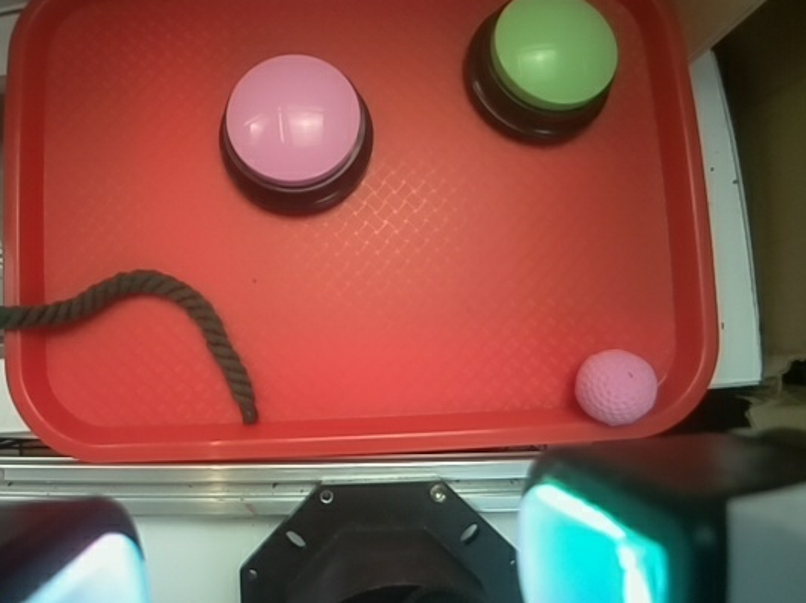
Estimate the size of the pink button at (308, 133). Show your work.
Actual span ≈ 7.2 cm
Edges: (247, 73), (342, 167)
Span in pixels = √((342 - 247)² + (167 - 73)²) = 134 px
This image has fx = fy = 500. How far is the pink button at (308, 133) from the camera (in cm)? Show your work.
Distance = focal length · actual span / span in pixels = 500 · 7.2 / 134 = 26.9 cm
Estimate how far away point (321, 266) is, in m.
0.289
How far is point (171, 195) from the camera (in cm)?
28.9
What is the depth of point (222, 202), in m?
0.289
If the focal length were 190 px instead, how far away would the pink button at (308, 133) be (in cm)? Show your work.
Distance = focal length · actual span / span in pixels = 190 · 7.2 / 134 = 10.2 cm
